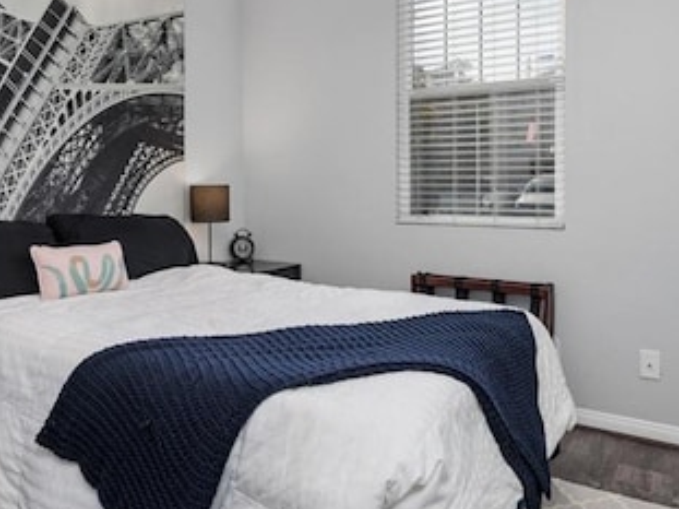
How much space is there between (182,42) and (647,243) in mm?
2688

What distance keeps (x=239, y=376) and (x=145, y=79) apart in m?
2.47

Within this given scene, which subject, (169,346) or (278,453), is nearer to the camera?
(278,453)

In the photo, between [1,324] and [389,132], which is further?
[389,132]

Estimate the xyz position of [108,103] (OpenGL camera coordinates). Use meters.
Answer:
(-1.22, 0.79, -3.33)

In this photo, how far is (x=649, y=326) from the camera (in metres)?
3.27

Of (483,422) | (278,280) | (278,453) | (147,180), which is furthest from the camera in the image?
(147,180)

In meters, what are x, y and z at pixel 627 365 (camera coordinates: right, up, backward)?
(1.33, -0.50, -3.36)

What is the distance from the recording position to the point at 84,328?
2066mm

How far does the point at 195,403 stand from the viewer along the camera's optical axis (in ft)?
5.15

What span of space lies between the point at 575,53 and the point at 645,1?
0.36 metres

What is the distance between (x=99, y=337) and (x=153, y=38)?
2.19 metres

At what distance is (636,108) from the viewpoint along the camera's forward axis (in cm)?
319

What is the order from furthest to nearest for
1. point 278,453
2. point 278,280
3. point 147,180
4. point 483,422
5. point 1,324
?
point 147,180 > point 278,280 > point 1,324 > point 483,422 > point 278,453

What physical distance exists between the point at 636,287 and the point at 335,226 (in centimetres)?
165

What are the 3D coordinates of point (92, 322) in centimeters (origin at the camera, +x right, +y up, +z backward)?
(-82, -22, -215)

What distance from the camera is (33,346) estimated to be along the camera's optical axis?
1.98 metres

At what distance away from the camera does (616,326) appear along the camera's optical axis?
335 cm

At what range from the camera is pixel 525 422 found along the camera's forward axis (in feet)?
6.51

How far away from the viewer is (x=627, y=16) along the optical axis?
10.4ft

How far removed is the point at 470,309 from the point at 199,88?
2.37m

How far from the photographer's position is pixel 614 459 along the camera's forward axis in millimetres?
3105

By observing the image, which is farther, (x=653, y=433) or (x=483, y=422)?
(x=653, y=433)
